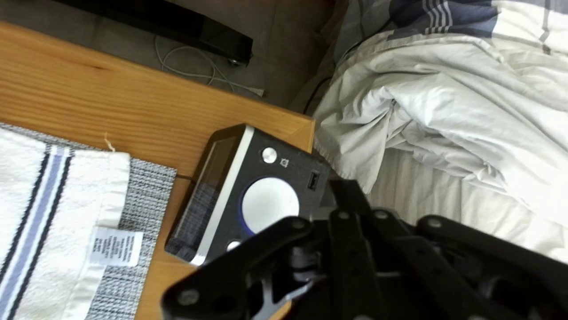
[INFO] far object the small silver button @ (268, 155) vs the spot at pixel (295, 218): The small silver button @ (268, 155)
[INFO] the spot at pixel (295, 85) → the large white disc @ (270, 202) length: 881 mm
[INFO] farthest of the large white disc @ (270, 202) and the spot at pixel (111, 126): The spot at pixel (111, 126)
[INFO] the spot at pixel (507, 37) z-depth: 457 mm
